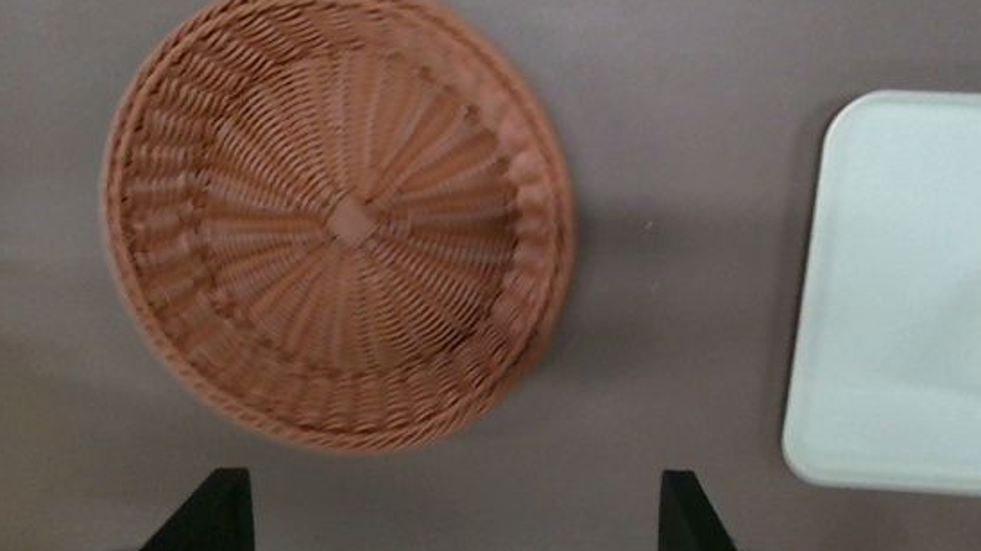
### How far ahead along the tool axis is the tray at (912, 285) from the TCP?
About 28.7 centimetres, forward only.

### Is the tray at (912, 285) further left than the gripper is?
No

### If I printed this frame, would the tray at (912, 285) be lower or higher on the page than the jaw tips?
The tray at (912, 285) is higher in the frame.

